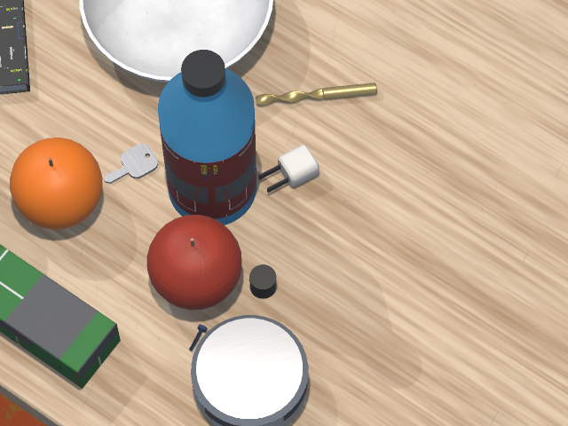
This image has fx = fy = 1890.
what is distance of the cap located at (263, 281) to the camera
In m, please. 1.41
Find the distance between the charger located at (294, 168) and the camera. In m, please. 1.45
How far is the bottle located at (209, 139) from me, looking through this camera (m)? 1.32
How far apart, point to point, are the point at (535, 101) and the charger located at (294, 168) (m)? 0.20
From where this photo was taken, how far away is the can located at (249, 373) (m)? 1.36
